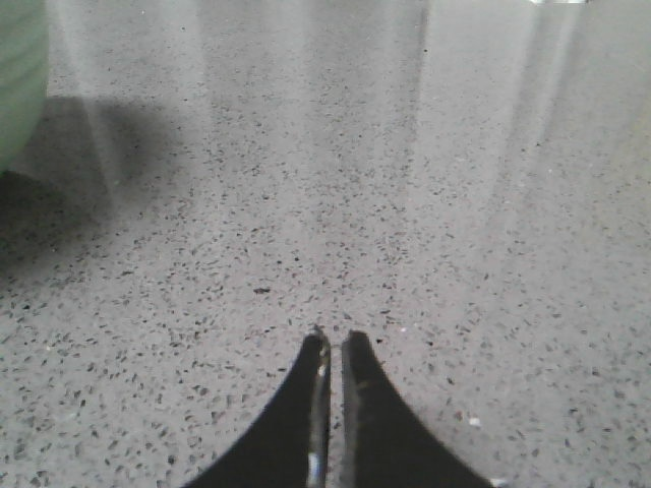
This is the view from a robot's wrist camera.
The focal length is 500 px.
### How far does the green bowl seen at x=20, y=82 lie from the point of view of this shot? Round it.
Roughly 19 cm.

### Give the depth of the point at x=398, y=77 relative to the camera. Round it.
I'd estimate 38 cm.

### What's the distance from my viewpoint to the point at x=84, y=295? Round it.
19 cm from the camera.

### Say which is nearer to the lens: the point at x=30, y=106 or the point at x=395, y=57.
The point at x=30, y=106, it seems.

